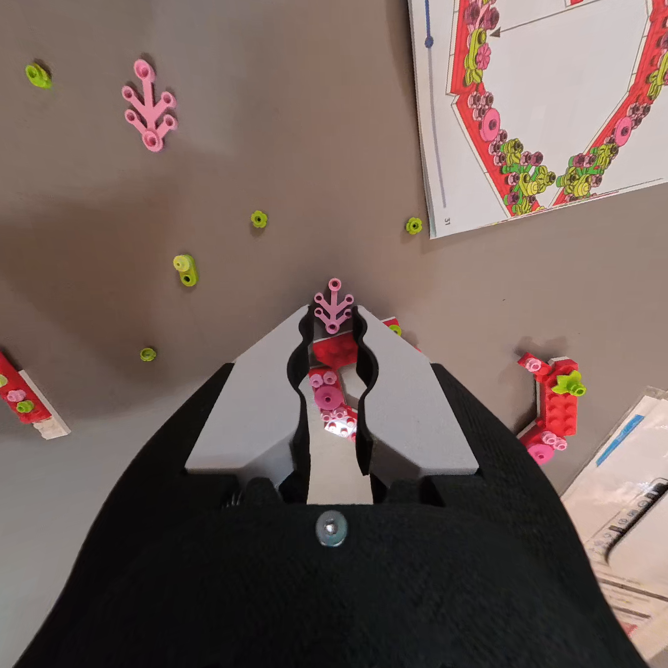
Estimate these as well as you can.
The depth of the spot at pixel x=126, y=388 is 174 millimetres.
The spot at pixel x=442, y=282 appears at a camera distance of 149 millimetres.
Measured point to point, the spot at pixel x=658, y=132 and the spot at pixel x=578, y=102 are 40 millimetres apart.
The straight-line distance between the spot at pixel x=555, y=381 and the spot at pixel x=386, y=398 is 131 millimetres.
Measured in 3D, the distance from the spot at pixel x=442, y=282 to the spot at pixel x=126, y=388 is 198 millimetres.
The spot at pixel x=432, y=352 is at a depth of 164 millimetres.
